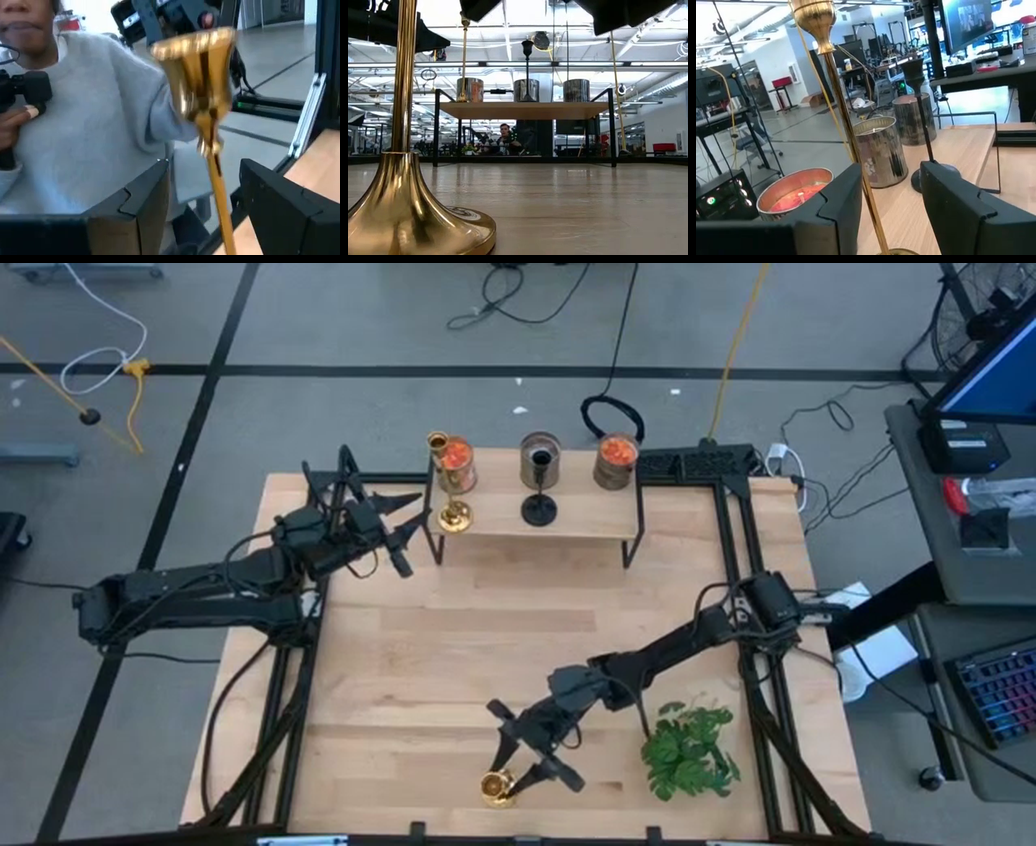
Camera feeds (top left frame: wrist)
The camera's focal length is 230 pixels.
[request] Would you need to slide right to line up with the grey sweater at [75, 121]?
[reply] Nope.
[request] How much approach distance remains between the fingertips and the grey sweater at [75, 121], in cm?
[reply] 26.8
